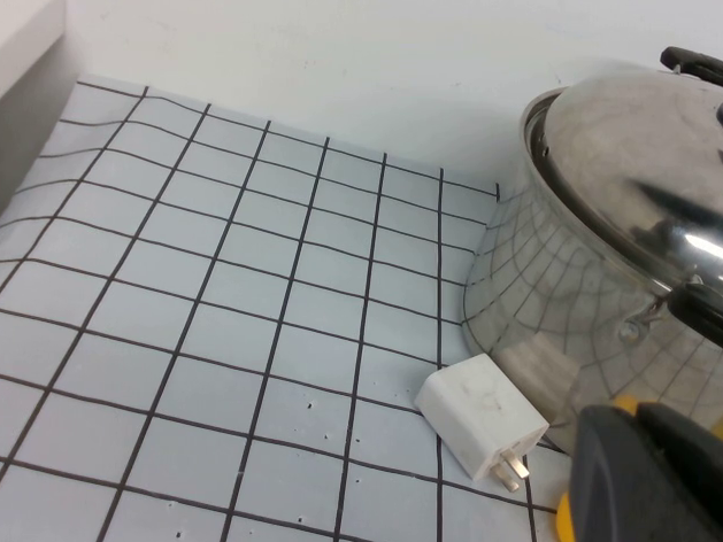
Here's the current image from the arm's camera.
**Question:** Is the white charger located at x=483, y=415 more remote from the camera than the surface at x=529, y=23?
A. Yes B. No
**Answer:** B. No

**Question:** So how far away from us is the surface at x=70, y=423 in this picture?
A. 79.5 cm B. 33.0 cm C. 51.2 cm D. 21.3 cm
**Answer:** B. 33.0 cm

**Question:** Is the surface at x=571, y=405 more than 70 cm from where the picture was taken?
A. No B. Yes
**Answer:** A. No

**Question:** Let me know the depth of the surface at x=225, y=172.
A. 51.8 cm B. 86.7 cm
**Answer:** A. 51.8 cm

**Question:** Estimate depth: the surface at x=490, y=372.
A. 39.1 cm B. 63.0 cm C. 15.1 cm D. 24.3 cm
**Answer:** A. 39.1 cm

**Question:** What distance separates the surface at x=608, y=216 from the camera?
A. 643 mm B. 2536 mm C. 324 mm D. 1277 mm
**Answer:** C. 324 mm

